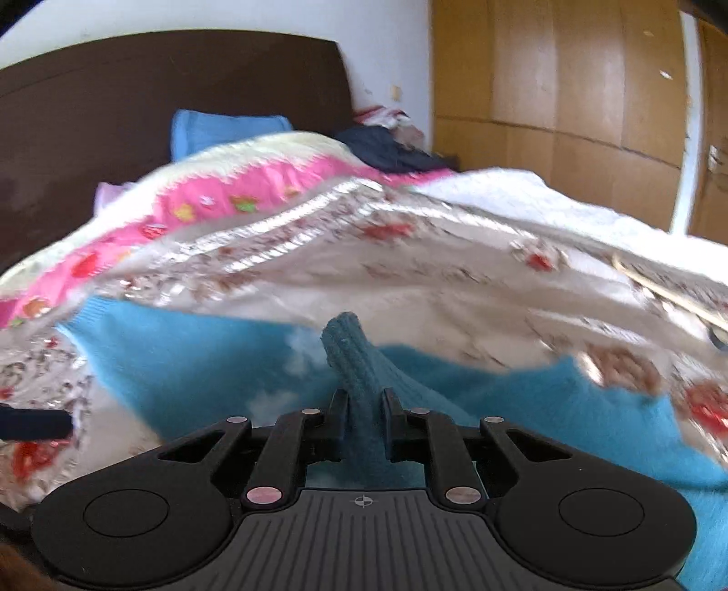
[request] Is it the spot at (97,253) or the spot at (307,59) that's closer to the camera?
[reply] the spot at (97,253)
[request] please estimate depth for the spot at (250,95)
[reply] 33.7 inches
[request] Depth of the spot at (479,384) from the viewer?
[reply] 9.0 inches
[request] Work out how far the spot at (186,393) is from the camera's viewpoint.
[reply] 9.0 inches
